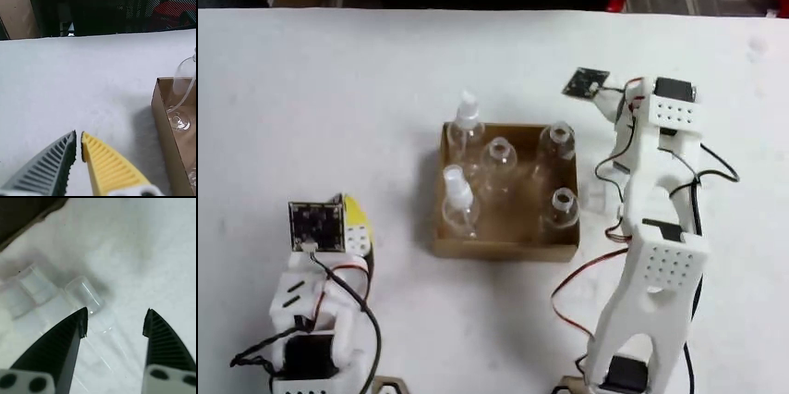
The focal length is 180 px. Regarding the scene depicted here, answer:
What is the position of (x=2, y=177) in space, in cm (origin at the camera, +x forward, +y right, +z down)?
(21.5, -11.4, 9.4)

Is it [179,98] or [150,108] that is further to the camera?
[150,108]

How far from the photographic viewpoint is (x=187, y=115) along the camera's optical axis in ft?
0.81

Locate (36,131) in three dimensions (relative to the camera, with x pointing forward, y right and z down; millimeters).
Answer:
(260, -87, 48)

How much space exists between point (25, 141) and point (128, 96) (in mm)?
170

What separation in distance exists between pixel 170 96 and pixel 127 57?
16.4 centimetres

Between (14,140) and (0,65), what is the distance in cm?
20.5

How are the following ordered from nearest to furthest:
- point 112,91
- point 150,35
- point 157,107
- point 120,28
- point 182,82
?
point 182,82 < point 157,107 < point 112,91 < point 150,35 < point 120,28

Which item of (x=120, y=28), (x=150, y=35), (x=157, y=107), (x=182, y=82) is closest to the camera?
(x=182, y=82)

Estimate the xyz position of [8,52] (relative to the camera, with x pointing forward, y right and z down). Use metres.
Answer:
(0.414, -0.205, -0.103)

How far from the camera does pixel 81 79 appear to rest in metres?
0.34

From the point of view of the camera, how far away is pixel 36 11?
3.898 feet

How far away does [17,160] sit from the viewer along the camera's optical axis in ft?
0.75

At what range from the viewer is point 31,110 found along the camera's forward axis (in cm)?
28.8

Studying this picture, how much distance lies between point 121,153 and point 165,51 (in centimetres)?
25.0

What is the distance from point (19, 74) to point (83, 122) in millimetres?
178

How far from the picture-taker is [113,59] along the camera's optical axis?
37.7 cm

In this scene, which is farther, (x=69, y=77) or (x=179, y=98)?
(x=69, y=77)

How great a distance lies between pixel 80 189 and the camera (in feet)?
0.67

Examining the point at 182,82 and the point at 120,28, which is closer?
the point at 182,82

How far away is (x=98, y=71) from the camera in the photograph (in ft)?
1.15

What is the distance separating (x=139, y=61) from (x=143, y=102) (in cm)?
10.9

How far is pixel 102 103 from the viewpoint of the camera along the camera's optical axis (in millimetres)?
293
